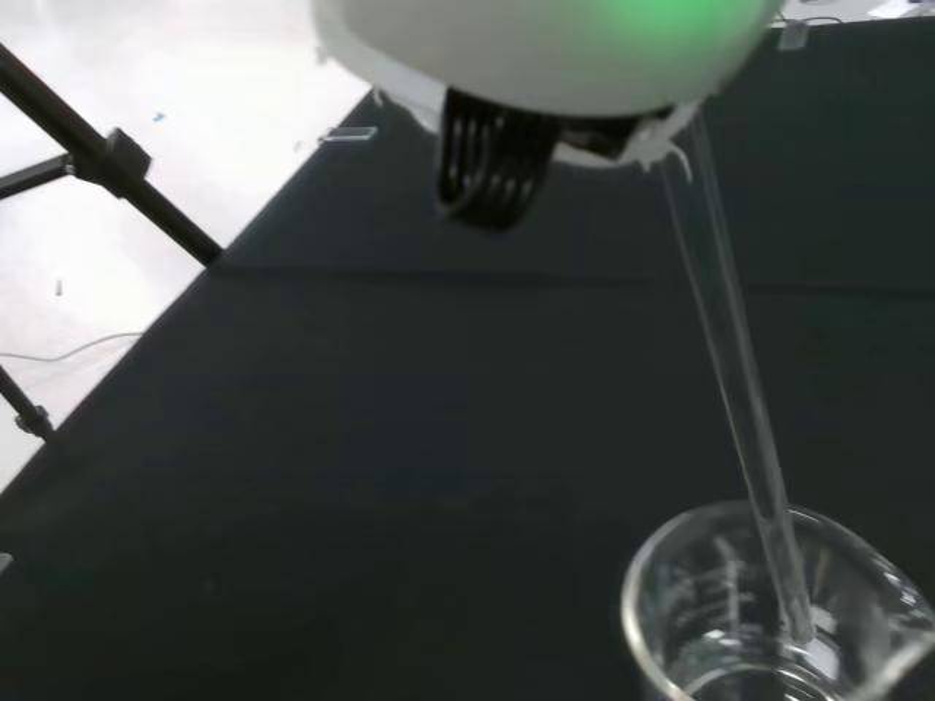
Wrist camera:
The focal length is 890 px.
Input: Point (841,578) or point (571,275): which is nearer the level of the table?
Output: point (571,275)
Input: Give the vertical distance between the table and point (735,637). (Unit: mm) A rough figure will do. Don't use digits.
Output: thirty-nine millimetres
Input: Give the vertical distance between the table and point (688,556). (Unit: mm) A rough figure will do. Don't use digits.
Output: eighty-seven millimetres
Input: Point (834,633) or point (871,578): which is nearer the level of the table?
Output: point (834,633)
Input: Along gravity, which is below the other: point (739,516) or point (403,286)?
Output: point (403,286)
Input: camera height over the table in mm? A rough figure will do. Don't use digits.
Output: three hundred two millimetres
